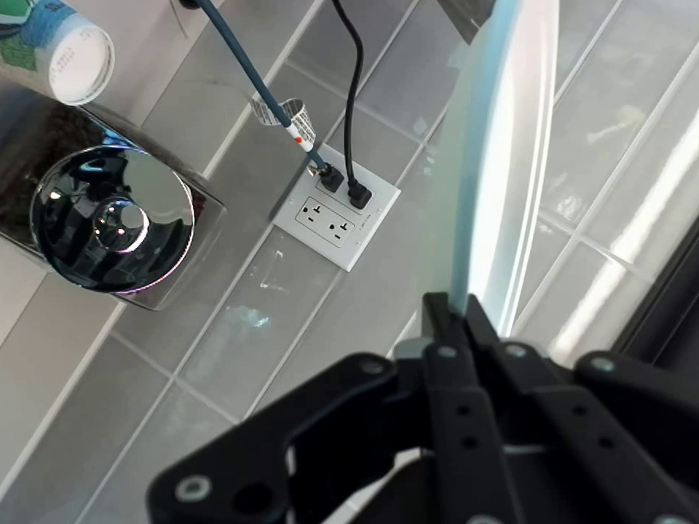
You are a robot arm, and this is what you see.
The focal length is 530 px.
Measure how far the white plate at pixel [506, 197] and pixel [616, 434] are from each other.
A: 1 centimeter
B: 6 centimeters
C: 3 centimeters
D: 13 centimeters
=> D: 13 centimeters
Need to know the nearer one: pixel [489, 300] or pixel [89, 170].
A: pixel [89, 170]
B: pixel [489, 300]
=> B: pixel [489, 300]
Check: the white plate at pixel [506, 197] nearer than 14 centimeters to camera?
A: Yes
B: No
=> B: No
